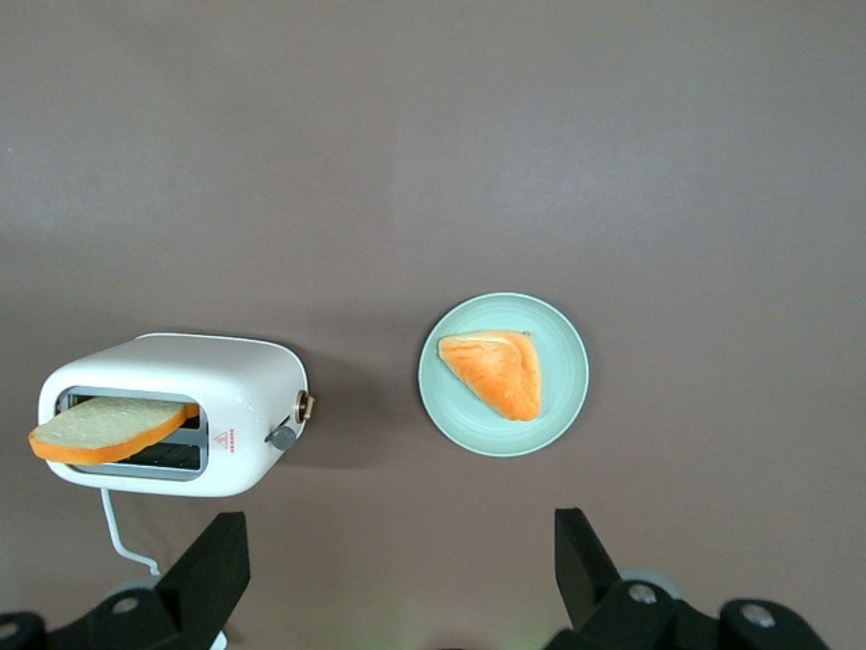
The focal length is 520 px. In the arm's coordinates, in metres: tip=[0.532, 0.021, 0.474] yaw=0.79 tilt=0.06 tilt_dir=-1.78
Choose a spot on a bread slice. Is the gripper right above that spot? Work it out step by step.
Bread slice: at (108, 427)
Spot straight below the gripper: (452, 308)
Gap right in the picture ≈ -0.298 m
Gap up in the picture ≈ -0.079 m
Picture right, in the arm's axes = (cos(yaw), sin(yaw)) = (cos(0.79), sin(0.79)) = (0.704, 0.710)
Picture up, in the arm's axes = (-sin(yaw), cos(yaw)) = (-0.710, 0.704)
Move = gap right · picture right + gap up · picture up = -0.298 · (0.704, 0.710) + (-0.079) · (-0.710, 0.704) = (-0.154, -0.267) m
Target = tip + move = (0.532, 0.021) + (-0.154, -0.267) = (0.378, -0.246) m
Length of the move = √((-0.154)² + (-0.267)²) = 0.308 m
Lined up (within 0.02 m)? 0.308 ≥ 0.02, so no
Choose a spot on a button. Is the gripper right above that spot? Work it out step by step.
Button: at (282, 436)
Spot straight below the gripper: (452, 308)
Gap right in the picture ≈ -0.164 m
Gap up in the picture ≈ -0.109 m
Picture right, in the arm's axes = (cos(yaw), sin(yaw)) = (cos(0.79), sin(0.79)) = (0.704, 0.710)
Picture up, in the arm's axes = (-sin(yaw), cos(yaw)) = (-0.710, 0.704)
Move = gap right · picture right + gap up · picture up = -0.164 · (0.704, 0.710) + (-0.109) · (-0.710, 0.704) = (-0.038, -0.193) m
Target = tip + move = (0.532, 0.021) + (-0.038, -0.193) = (0.494, -0.172) m
Length of the move = √((-0.038)² + (-0.193)²) = 0.197 m
Lined up (within 0.02 m)? 0.197 ≥ 0.02, so no
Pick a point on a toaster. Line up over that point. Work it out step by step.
Toaster: at (204, 385)
Spot straight below the gripper: (452, 308)
Gap right in the picture ≈ -0.229 m
Gap up in the picture ≈ -0.052 m
Picture right, in the arm's axes = (cos(yaw), sin(yaw)) = (cos(0.79), sin(0.79)) = (0.704, 0.710)
Picture up, in the arm's axes = (-sin(yaw), cos(yaw)) = (-0.710, 0.704)
Move = gap right · picture right + gap up · picture up = -0.229 · (0.704, 0.710) + (-0.052) · (-0.710, 0.704) = (-0.124, -0.199) m
Target = tip + move = (0.532, 0.021) + (-0.124, -0.199) = (0.408, -0.178) m
Length of the move = √((-0.124)² + (-0.199)²) = 0.234 m
Already lined up (within 0.02 m)? 0.234 ≥ 0.02, so no
